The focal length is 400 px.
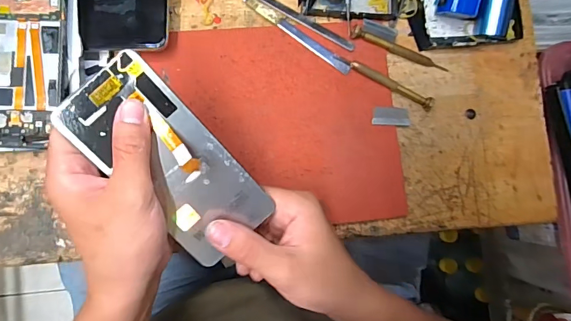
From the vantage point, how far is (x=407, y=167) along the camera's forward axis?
16.50 inches

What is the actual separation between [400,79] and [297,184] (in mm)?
157

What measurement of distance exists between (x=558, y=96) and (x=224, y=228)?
1.273 ft

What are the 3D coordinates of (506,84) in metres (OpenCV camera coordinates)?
(0.230, -0.080, 0.441)

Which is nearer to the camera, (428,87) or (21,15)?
(21,15)

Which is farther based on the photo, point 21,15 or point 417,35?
point 417,35

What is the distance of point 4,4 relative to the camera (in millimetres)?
322

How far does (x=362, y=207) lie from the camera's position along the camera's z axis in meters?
0.402

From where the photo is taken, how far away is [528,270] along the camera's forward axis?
564 mm

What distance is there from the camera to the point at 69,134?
251mm

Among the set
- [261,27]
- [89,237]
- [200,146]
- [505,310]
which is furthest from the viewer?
[505,310]

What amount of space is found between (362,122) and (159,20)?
0.218m

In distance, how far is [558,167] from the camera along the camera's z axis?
0.481m

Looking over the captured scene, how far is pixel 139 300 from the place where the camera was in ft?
0.866

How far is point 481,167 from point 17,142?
1.471 feet

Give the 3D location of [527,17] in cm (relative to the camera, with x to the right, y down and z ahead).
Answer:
(25.6, -15.3, 44.8)

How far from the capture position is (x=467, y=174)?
430 mm

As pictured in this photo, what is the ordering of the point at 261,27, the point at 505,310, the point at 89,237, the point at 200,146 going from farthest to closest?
1. the point at 505,310
2. the point at 261,27
3. the point at 200,146
4. the point at 89,237

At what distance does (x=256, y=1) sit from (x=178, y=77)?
11.0 centimetres

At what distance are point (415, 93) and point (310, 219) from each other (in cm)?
19.5

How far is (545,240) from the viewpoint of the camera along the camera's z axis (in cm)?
52.4

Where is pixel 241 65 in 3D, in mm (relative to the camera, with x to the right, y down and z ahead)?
(-44, -95, 390)

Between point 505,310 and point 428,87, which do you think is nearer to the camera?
point 428,87
